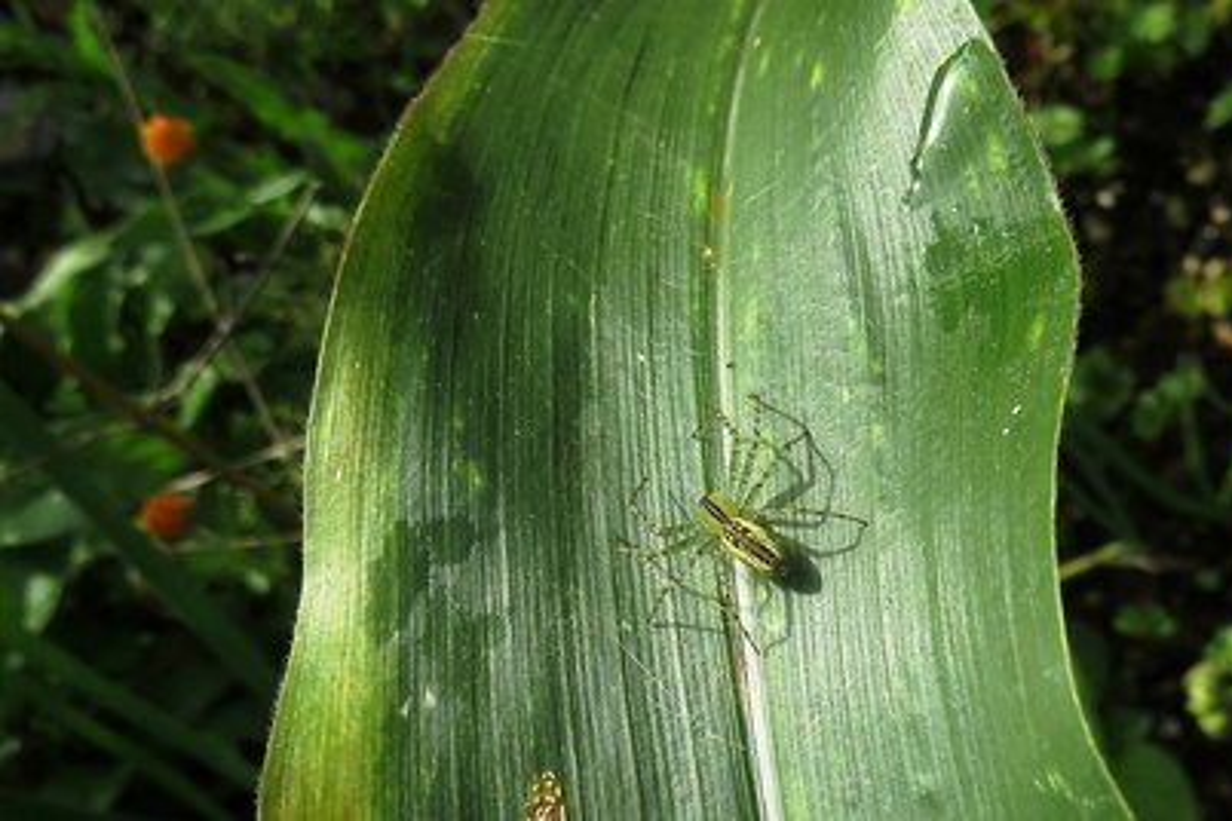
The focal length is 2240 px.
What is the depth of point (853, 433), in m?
0.221
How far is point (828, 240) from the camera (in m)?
0.229
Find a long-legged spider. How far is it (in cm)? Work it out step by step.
Pixel: (752, 516)
Endpoints: (651, 611), (825, 457)
Size in pixels = sqrt((825 - 651)^2 + (611 - 457)^2) = 232 px
Actual size ≈ 2.3 cm
Distance from the camera = focal length * actual size / size in pixels = 2240 * 2.3 / 232 = 22.2 cm
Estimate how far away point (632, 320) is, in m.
0.231
